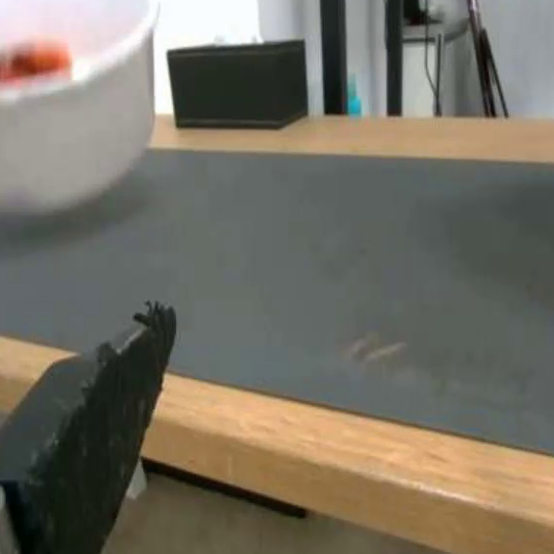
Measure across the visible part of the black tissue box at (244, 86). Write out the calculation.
Actual size ≈ 22.2 cm
Opposite edges: (173, 91), (306, 82)
Apparent size = √((306 − 173)² + (91 − 82)²) = 133 px
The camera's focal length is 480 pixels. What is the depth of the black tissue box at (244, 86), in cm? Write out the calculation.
Distance = focal length × actual size / apparent size = 480 × 22.2 / 133 = 80.1 cm
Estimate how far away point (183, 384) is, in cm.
25.5
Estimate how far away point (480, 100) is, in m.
2.748
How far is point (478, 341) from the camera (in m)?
0.268
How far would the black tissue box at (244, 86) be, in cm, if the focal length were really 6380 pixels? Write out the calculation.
Distance = focal length × actual size / apparent size = 6380 × 22.2 / 133 = 1064.9 cm
